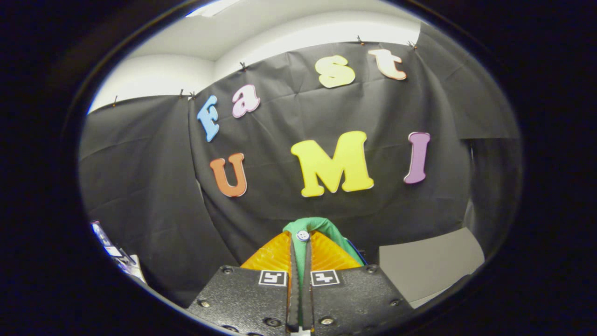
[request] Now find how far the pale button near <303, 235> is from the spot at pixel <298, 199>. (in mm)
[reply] Somewhere around 666 millimetres.
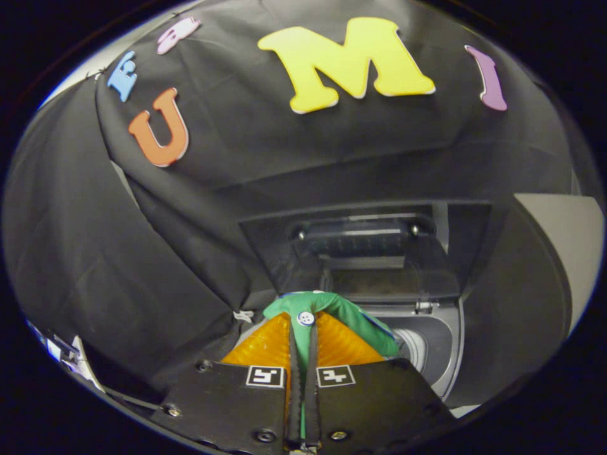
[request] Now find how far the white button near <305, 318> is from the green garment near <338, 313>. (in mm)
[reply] Somewhere around 32 millimetres.
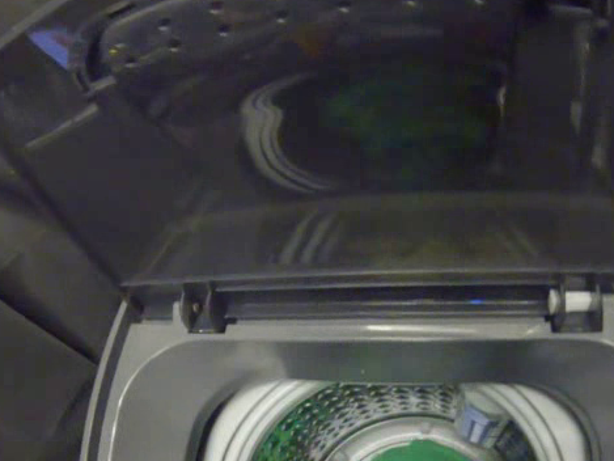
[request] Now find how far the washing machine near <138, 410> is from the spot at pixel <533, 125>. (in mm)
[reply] Somewhere around 276 millimetres.
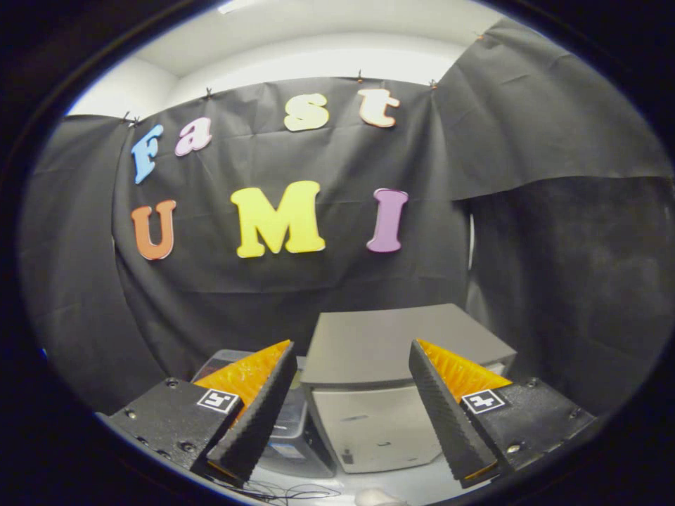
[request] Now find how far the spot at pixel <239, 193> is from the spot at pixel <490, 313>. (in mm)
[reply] Somewhere around 630 millimetres.
